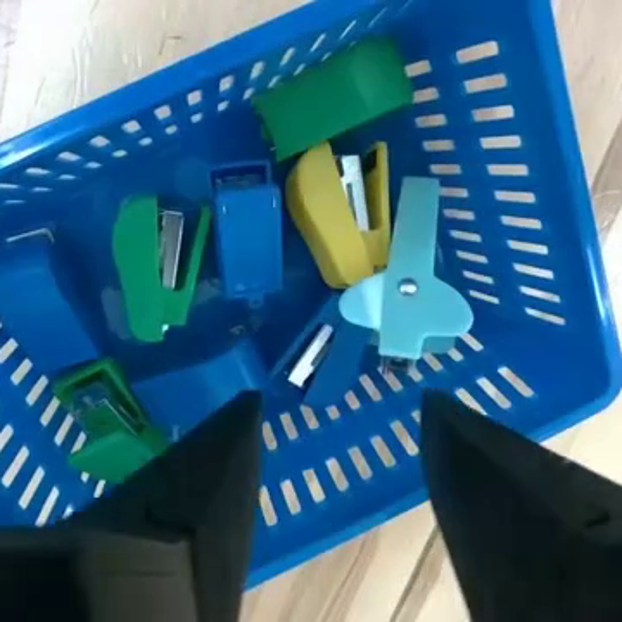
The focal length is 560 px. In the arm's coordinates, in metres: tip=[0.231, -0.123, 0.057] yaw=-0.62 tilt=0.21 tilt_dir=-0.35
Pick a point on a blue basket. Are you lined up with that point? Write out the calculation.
Blue basket: at (567, 260)
Going straight down, the gripper lands at: (283, 314)
Error right in the image ≈ 0.060 m
Error up in the image ≈ 0.024 m
Image right, in the arm's axes = (cos(yaw), sin(yaw)) = (cos(-0.62), sin(-0.62)) = (0.814, -0.581)
Image up, in the arm's axes = (-sin(yaw), cos(yaw)) = (0.581, 0.814)
Move = error right × image right + error up × image up = 0.060 × (0.814, -0.581) + 0.024 × (0.581, 0.814) = (0.063, -0.015) m
Goal = tip + move = (0.231, -0.123) + (0.063, -0.015) = (0.294, -0.138) m
Length of the move = √(0.063² + (-0.015)²) = 0.065 m
Lined up (within 0.02 m)? 0.065 ≥ 0.02, so no
